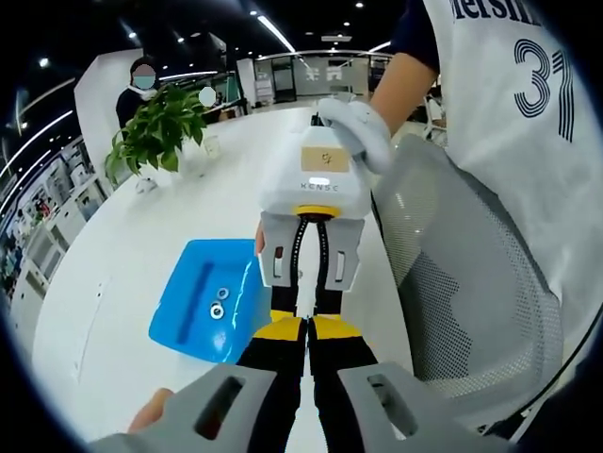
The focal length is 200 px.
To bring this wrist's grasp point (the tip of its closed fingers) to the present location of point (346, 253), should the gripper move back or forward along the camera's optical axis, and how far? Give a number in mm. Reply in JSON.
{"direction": "forward", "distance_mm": 45}

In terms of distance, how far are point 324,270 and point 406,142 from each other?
0.981 ft

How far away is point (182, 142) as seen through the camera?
0.501 meters

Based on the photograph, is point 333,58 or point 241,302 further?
point 333,58

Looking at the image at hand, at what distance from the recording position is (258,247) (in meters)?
0.173

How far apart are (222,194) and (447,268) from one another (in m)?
0.505

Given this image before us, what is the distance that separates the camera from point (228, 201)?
44.6cm

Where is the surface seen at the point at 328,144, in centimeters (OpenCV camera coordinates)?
(1.4, -4.7, 10.5)

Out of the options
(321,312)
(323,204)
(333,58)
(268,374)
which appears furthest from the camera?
(333,58)

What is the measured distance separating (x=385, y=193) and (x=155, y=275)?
48.0cm

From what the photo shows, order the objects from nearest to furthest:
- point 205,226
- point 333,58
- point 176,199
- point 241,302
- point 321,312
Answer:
point 321,312, point 241,302, point 205,226, point 176,199, point 333,58

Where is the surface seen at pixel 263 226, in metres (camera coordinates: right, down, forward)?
(-0.034, -0.001, 0.165)

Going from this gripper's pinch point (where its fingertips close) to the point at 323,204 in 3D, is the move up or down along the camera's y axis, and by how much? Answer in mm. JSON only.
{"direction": "up", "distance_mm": 71}

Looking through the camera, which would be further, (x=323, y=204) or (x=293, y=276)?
(x=293, y=276)

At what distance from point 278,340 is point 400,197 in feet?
1.111

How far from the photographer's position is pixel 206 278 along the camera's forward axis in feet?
0.919

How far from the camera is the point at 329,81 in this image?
4.635 meters

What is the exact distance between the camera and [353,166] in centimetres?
10.6

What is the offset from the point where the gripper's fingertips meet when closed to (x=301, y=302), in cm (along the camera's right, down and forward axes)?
(-0.6, 4.0, 13.1)

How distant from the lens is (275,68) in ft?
14.652

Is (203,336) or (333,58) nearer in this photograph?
(203,336)

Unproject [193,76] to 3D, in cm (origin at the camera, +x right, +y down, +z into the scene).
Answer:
(-336.5, -458.1, 402.3)

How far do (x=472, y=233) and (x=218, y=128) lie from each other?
150.9 cm

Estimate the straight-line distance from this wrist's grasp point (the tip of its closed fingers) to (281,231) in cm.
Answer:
7.6

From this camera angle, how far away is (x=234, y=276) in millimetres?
283

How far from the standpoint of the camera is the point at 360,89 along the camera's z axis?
4.629m

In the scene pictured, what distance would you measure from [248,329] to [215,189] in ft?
1.349
